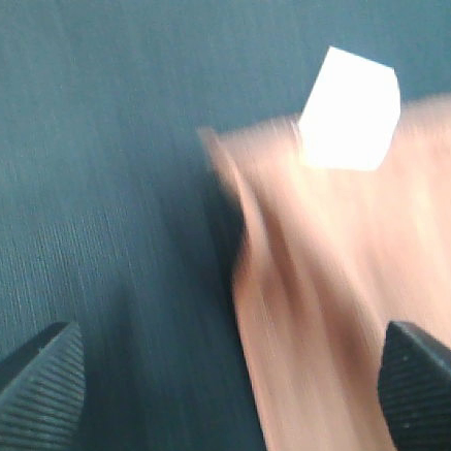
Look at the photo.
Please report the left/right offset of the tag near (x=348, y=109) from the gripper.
Right 5.1 cm

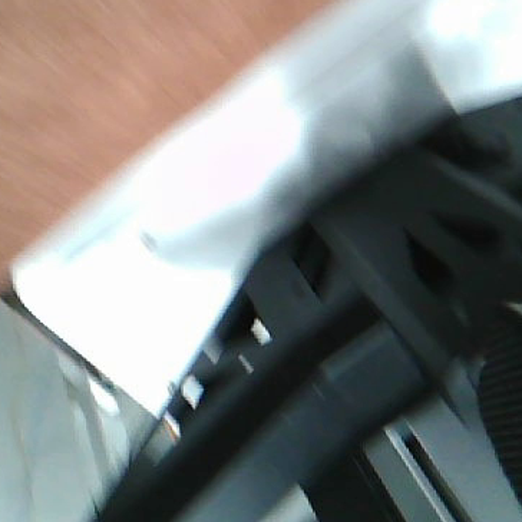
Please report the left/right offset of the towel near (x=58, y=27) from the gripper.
Left 4.3 cm

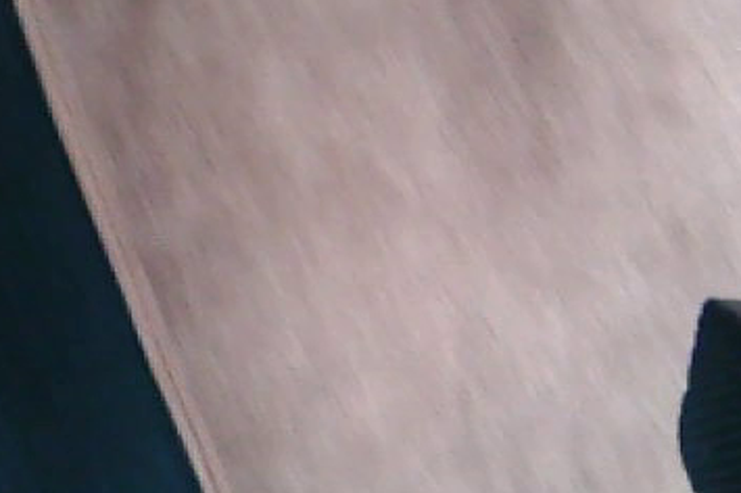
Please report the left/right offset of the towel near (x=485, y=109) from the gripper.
Right 3.2 cm

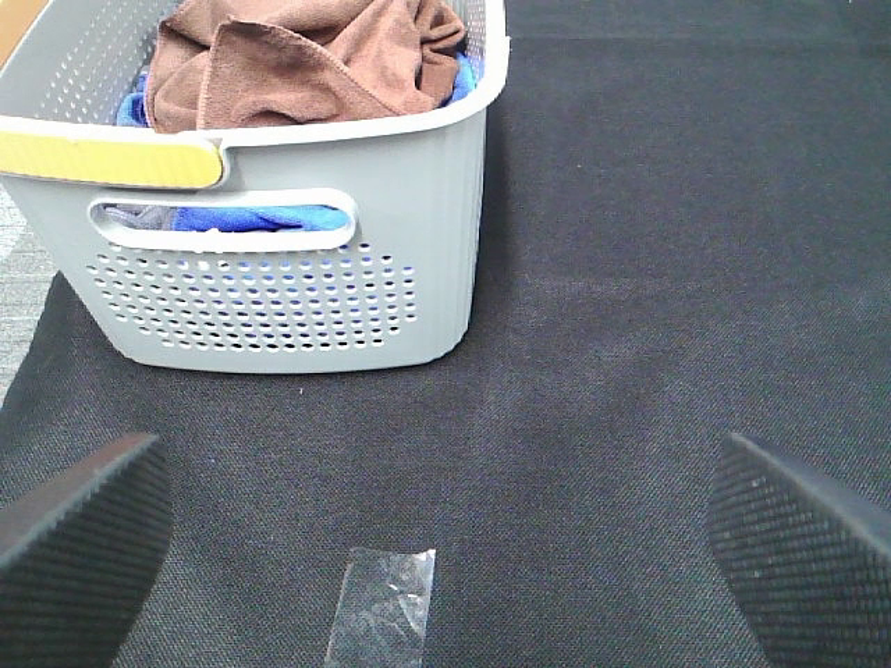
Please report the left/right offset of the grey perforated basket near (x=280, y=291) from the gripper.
Left 8.1 cm

